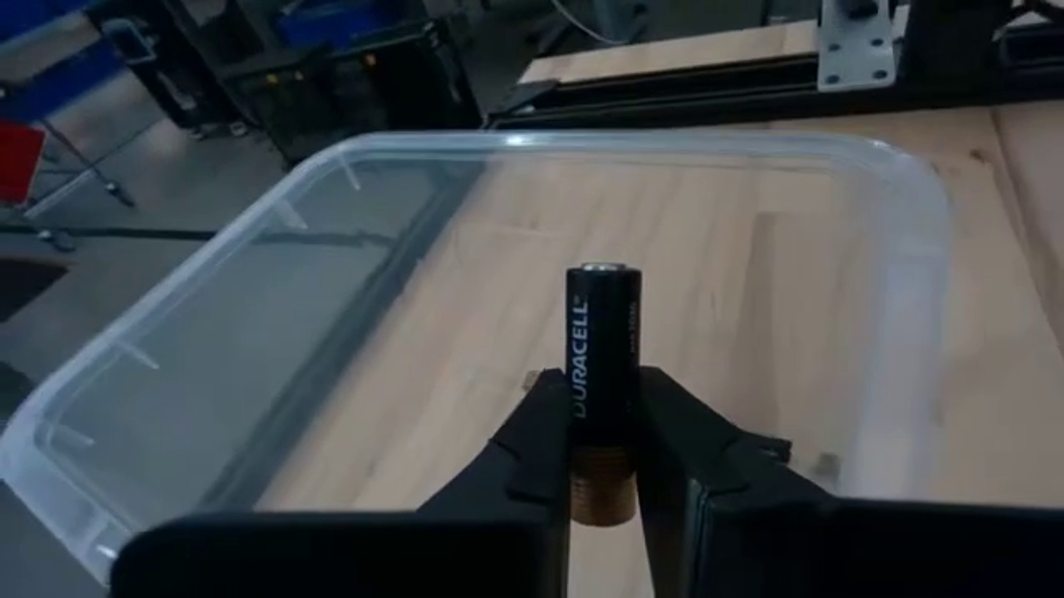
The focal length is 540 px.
The Duracell battery — how long is it in centimeters? Number only.
=> 4.7
need width of the Duracell battery
Give it in centimeters. Number only.
=> 1.1
